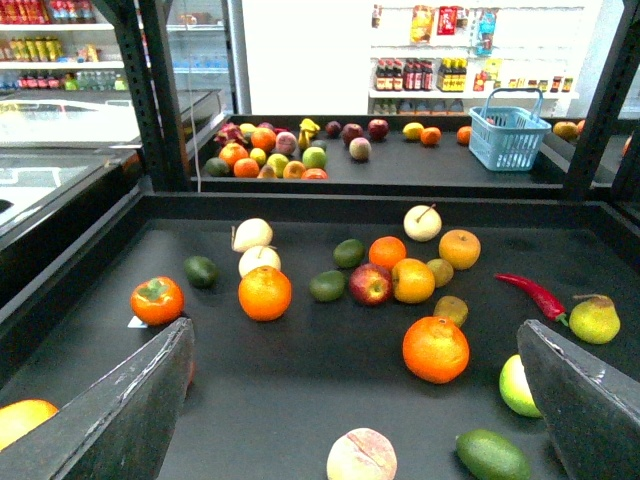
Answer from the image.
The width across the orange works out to 9.8 cm.
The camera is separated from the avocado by 46.3 cm.
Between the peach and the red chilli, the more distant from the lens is the red chilli.
